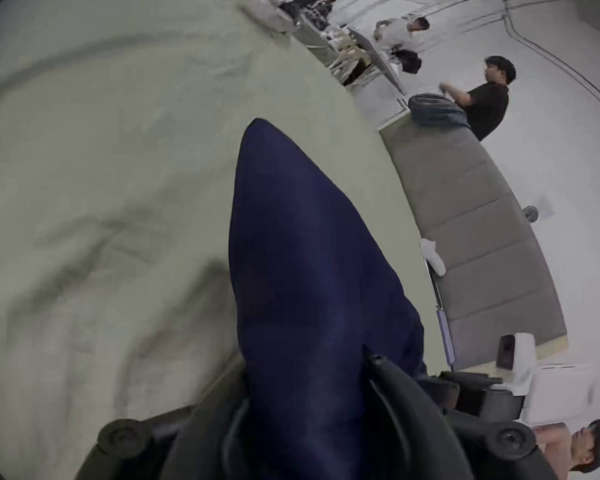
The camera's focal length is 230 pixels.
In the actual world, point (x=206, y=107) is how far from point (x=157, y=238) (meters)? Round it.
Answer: They're about 0.14 m apart.
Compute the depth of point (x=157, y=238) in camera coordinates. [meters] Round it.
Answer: Maybe 0.12 m.
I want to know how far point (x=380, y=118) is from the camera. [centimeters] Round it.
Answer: 297 cm or so.
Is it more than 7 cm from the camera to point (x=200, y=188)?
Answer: yes
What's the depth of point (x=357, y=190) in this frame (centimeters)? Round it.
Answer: It's 41 cm away.
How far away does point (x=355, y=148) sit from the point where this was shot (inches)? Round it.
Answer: Its depth is about 21 in.
